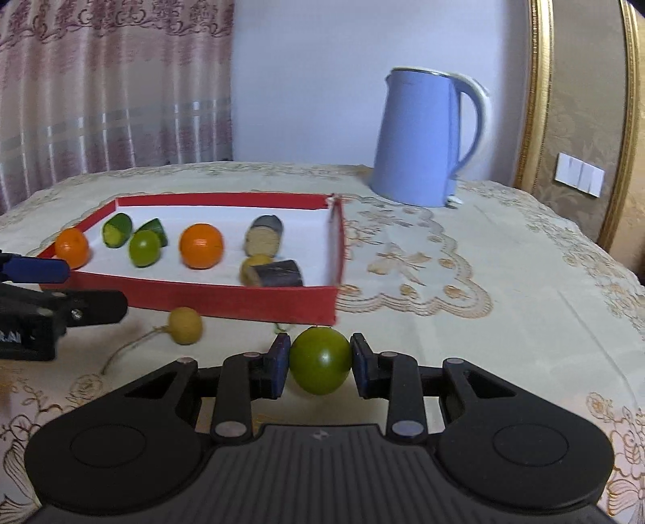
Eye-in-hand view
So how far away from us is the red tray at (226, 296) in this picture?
20.0 cm
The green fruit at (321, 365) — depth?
12.6 cm
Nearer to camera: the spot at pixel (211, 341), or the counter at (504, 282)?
The spot at pixel (211, 341)
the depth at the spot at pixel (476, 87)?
34.6 cm
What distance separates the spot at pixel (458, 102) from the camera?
38.9 cm
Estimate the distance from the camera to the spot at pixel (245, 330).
20.8 cm
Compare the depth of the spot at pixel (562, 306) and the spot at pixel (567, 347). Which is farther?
The spot at pixel (562, 306)
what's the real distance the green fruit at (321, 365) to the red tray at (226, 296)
10.1 cm
